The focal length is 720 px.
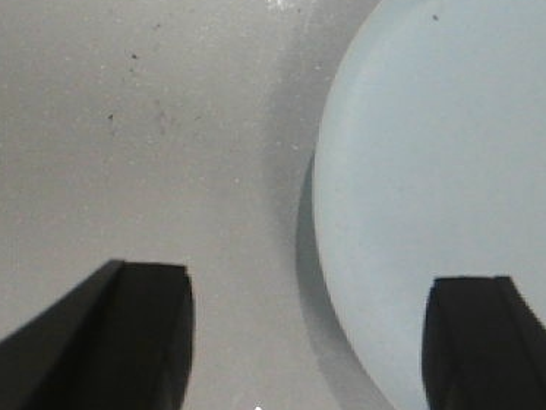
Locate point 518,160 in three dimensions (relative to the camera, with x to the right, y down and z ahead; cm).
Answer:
(8.4, -1.5, 24.1)

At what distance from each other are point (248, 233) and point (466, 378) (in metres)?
0.149

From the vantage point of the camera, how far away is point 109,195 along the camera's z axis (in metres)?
0.231

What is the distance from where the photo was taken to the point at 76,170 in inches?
9.10

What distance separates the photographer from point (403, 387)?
222 millimetres

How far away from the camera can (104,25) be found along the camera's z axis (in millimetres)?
233

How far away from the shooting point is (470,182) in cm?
23.9

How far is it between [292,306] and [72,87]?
99mm

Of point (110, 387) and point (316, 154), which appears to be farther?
point (316, 154)

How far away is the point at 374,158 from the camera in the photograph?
0.237m

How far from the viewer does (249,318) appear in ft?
0.762

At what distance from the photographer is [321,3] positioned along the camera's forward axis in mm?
238

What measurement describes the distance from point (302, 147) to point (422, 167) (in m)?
0.041

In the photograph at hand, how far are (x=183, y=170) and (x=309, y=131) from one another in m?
0.043

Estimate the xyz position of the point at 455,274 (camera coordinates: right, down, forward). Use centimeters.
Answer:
(6.1, 2.3, 23.6)

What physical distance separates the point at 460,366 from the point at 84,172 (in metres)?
0.166

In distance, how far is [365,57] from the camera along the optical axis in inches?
9.37

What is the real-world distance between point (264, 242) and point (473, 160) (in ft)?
0.249

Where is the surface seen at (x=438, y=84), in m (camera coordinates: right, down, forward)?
(0.056, -0.041, 0.240)

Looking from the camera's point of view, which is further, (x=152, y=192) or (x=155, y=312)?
(x=152, y=192)

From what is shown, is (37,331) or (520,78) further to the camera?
(520,78)
